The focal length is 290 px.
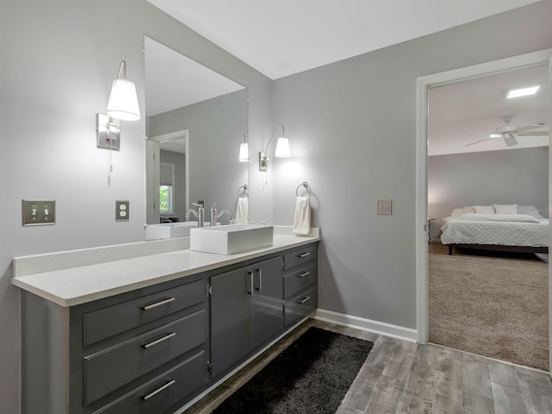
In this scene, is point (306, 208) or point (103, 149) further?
point (306, 208)

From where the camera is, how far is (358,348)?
2177 millimetres

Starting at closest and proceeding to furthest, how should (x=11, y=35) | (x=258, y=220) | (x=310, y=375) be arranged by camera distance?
(x=11, y=35), (x=310, y=375), (x=258, y=220)

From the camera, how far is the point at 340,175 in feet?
8.59

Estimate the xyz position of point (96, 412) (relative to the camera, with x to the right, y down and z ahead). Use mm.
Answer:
(-692, 797, 1149)

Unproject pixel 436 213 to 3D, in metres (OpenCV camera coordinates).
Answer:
(4.60, 0.20, 8.00)

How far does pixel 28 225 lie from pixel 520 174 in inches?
362

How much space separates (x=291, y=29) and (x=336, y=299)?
7.58ft

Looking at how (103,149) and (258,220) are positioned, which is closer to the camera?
(103,149)

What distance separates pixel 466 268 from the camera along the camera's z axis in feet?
15.1

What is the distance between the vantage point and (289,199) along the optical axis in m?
2.94

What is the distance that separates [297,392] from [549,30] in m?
2.76

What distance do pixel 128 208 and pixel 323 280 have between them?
1.80 m

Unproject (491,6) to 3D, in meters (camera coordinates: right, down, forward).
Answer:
(1.43, -1.33, 1.83)

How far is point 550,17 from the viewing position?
5.72 feet

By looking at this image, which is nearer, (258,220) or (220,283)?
(220,283)

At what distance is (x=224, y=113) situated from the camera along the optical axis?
2566mm

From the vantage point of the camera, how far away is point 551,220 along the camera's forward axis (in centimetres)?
171

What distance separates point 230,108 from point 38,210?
1648 mm

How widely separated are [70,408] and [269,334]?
1220 mm

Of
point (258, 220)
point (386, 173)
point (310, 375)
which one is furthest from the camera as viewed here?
point (258, 220)

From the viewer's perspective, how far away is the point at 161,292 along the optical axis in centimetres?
137

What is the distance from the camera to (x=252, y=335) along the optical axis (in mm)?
1903
